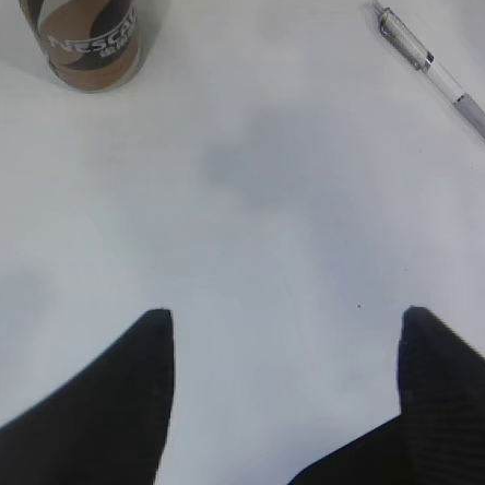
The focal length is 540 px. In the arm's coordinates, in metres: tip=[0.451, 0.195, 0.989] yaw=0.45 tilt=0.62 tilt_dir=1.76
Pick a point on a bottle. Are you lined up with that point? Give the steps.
Bottle: at (77, 3)
Going straight down, the gripper lands at: (216, 335)
Offset right in the image ≈ -0.079 m
Offset up in the image ≈ 0.155 m
Image right, in the arm's axes = (cos(yaw), sin(yaw)) = (cos(0.45), sin(0.45)) = (0.900, 0.435)
Image up, in the arm's axes = (-sin(yaw), cos(yaw)) = (-0.435, 0.900)
Move = offset right · image right + offset up · image up = -0.079 · (0.900, 0.435) + 0.155 · (-0.435, 0.900) = (-0.139, 0.105) m
Goal = tip + move = (0.451, 0.195) + (-0.139, 0.105) = (0.312, 0.300) m
Length of the move = √((-0.139)² + 0.105²) = 0.174 m
Lined up (within 0.02 m)? 0.174 ≥ 0.02, so no
